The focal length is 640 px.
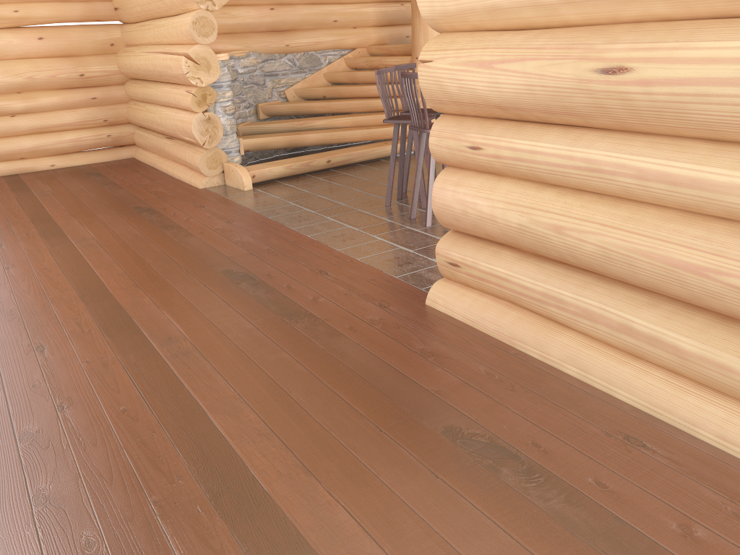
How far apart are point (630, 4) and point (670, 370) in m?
1.59

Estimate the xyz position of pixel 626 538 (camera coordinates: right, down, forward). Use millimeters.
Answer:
(874, 889, 2186)

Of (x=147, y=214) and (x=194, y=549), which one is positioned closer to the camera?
(x=194, y=549)

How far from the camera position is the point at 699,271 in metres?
2.54

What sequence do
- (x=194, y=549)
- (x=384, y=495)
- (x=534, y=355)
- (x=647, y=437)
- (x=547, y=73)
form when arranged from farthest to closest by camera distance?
1. (x=534, y=355)
2. (x=547, y=73)
3. (x=647, y=437)
4. (x=384, y=495)
5. (x=194, y=549)

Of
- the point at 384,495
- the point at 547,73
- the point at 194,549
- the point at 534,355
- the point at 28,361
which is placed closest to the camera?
the point at 194,549

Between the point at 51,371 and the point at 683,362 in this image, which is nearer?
the point at 683,362

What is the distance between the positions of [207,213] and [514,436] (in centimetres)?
467

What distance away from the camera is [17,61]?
894 centimetres

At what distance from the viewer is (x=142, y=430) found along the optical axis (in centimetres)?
295

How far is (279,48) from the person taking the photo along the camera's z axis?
9.04m

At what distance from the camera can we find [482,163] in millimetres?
3527

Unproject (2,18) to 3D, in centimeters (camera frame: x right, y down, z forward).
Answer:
(-500, -352, 872)

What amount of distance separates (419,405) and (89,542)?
1.48 meters

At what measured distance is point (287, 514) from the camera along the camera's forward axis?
2.38 m

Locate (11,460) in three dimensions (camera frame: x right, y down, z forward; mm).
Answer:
(-1558, 797, 2789)

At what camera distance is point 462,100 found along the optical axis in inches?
139

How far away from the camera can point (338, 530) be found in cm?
229

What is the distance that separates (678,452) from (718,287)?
68 centimetres

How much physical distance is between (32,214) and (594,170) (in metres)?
6.21

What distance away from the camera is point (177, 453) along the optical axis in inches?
109

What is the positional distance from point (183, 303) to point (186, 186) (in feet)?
12.8

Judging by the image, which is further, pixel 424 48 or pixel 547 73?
pixel 424 48
